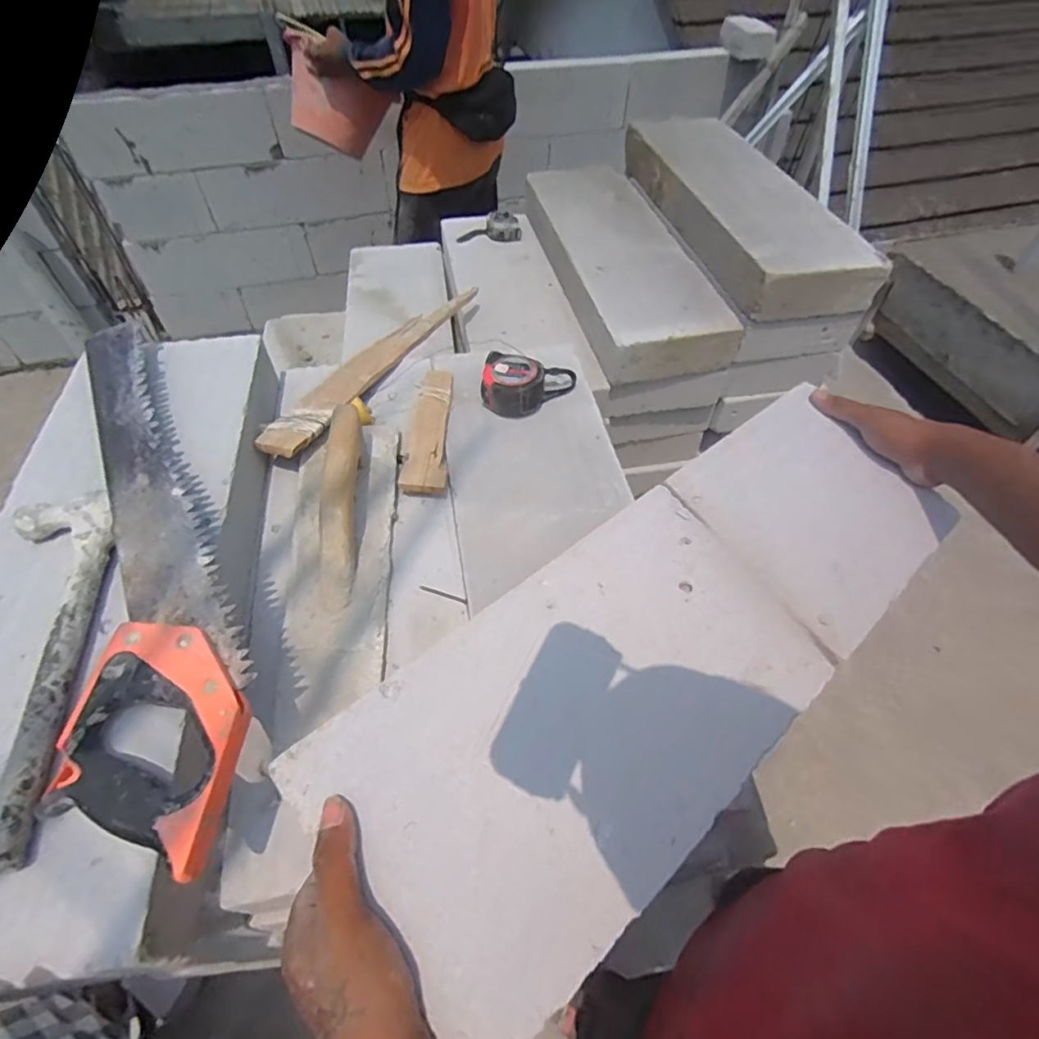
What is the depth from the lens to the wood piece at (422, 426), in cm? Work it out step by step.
Opposite edges: (430, 370), (422, 496)
Real size across the view ≈ 14.8 cm
Apparent size = √((430 − 422)² + (496 − 370)²) = 126 px
Focal length ≈ 560 px
Distance = focal length × real size ÷ apparent size = 560 × 14.8 ÷ 126 = 65.8 cm
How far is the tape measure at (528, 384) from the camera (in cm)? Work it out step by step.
Opposite edges: (480, 385), (575, 385)
Real size across the view ≈ 11.8 cm
Apparent size = 575 − 480 = 95 px
Distance = focal length × real size ÷ apparent size = 560 × 11.8 ÷ 95 = 69.6 cm
